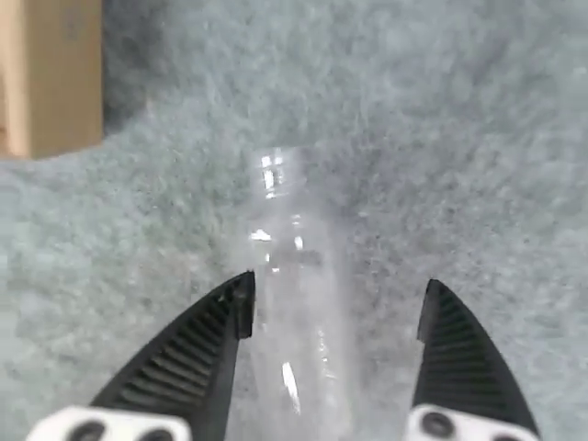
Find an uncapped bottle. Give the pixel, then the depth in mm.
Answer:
[292, 257], 174 mm

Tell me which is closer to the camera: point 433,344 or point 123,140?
point 433,344

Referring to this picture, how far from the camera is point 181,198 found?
16.4 cm

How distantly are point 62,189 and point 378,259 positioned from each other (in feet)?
0.424

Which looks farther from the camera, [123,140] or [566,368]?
[566,368]

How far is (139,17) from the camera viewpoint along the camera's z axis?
0.145m

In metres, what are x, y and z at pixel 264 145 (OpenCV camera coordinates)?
(-0.015, -0.029, 0.160)

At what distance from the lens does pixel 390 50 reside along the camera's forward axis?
15.3cm

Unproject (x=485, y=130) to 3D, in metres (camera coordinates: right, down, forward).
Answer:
(0.073, -0.036, 0.164)

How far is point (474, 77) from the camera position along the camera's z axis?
0.158 meters

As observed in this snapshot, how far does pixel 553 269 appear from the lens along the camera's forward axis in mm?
185

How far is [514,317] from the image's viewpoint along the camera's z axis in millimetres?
191

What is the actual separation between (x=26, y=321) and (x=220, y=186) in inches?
3.99

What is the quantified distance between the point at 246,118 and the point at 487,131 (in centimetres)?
9.5

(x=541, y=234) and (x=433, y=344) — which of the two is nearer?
(x=433, y=344)

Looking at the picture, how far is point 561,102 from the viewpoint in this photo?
16.3cm

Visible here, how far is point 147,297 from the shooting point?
17.4 cm

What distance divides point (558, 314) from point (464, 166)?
0.087 meters
